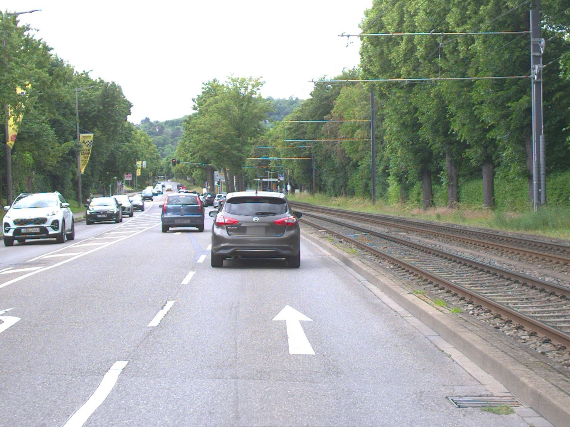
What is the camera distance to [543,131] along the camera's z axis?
165ft

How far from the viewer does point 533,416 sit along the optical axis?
27.9 ft

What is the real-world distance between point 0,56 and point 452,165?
31.5 meters

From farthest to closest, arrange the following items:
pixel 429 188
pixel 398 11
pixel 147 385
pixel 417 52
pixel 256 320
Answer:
pixel 429 188 → pixel 398 11 → pixel 417 52 → pixel 256 320 → pixel 147 385

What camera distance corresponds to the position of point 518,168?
187 ft

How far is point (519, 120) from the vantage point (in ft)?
163

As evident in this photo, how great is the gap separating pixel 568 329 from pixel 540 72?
35.6 meters

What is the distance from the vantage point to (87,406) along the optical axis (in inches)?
340

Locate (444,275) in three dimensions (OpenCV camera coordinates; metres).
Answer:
(3.20, 1.23, 24.56)

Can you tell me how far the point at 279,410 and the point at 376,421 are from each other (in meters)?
0.76

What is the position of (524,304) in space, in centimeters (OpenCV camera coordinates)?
(356, 134, 1817)

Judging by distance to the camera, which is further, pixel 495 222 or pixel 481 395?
pixel 495 222

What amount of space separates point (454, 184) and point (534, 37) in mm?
17721

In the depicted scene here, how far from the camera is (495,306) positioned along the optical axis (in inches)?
662

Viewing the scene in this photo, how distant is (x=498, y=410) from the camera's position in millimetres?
8660

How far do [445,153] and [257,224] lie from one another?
51163 millimetres

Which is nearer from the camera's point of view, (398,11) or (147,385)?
(147,385)

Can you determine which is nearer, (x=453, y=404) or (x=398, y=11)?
(x=453, y=404)

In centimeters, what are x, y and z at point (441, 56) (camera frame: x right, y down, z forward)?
(818, -819, 6394)

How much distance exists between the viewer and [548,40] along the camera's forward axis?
46.8 meters

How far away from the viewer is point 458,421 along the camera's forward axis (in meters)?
8.26

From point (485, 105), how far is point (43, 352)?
48300 millimetres

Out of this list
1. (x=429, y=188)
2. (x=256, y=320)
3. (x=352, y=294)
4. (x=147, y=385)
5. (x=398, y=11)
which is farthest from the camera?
(x=429, y=188)
